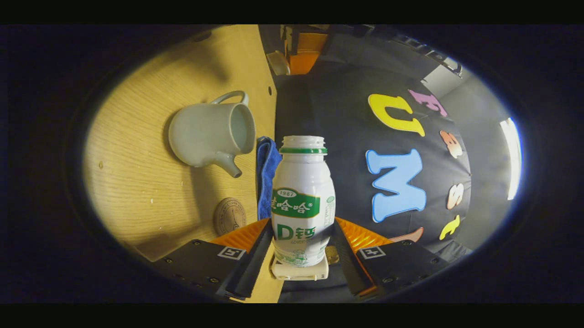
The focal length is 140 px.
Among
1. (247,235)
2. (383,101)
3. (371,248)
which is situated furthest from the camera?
(383,101)

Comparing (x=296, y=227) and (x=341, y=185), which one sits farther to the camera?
(x=341, y=185)

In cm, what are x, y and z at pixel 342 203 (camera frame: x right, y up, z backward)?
(18.9, -12.4, -48.9)

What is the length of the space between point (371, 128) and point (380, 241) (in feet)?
1.809

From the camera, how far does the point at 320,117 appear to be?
50.0 centimetres

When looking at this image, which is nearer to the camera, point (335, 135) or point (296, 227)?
point (296, 227)

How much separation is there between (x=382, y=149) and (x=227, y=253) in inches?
23.82

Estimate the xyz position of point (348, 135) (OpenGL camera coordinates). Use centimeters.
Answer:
(21.9, 17.7, -48.8)

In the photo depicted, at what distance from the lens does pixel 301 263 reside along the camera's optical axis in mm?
117

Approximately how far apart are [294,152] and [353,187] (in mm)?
455

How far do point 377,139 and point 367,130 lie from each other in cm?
5.8

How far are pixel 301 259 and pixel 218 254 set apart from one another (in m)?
0.089

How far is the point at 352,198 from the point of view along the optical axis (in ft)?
1.594

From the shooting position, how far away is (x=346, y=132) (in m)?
0.489

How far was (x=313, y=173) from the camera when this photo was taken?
0.104 meters

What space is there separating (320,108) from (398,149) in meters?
0.400

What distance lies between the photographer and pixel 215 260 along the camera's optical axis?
0.177 ft

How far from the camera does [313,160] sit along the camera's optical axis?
104 mm

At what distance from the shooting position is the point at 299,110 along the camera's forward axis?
0.510 metres

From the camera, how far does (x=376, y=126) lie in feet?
1.543

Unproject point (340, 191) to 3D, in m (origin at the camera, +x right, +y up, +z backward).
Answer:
(0.181, -0.069, -0.495)

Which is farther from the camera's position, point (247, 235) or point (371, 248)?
point (247, 235)

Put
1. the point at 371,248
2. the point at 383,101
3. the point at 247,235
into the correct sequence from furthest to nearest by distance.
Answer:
the point at 383,101 > the point at 247,235 > the point at 371,248
